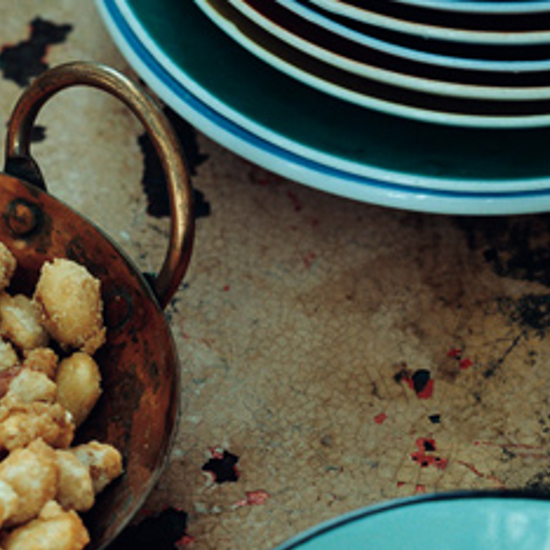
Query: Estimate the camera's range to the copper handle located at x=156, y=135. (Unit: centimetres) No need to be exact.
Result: 39 cm
